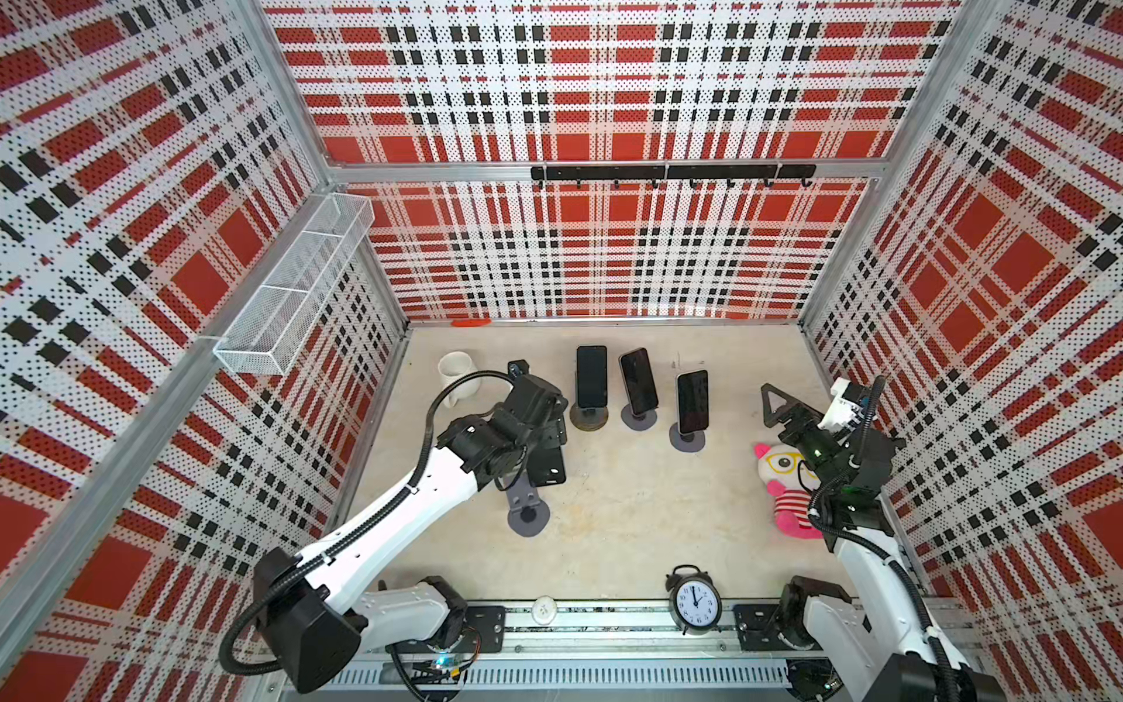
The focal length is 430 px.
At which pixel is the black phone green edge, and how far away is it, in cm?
(592, 361), 94.8 cm
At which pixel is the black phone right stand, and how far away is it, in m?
(692, 415), 0.922 m
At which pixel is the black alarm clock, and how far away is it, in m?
(697, 604), 0.750 m
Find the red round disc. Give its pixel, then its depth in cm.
(458, 322), 123.6 cm
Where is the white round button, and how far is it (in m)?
(544, 609), 0.762 m
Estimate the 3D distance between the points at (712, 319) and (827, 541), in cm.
78.9
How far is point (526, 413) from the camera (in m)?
0.565
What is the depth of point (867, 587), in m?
0.512
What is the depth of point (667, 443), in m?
0.989
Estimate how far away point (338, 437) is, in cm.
97.7
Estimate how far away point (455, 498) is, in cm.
49.2
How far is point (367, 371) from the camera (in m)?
1.105
